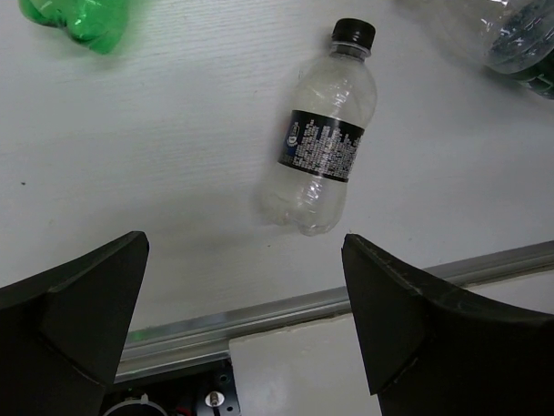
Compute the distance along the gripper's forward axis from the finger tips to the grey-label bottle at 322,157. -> About 9.9cm.
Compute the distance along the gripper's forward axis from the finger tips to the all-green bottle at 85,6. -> About 13.7cm.
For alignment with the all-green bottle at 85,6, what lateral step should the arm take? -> 9.5cm left.
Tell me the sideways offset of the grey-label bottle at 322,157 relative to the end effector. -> 5.1cm right.
